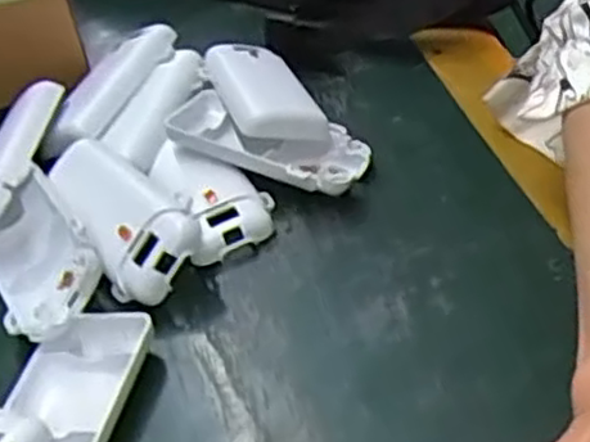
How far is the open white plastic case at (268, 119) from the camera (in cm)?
42.6
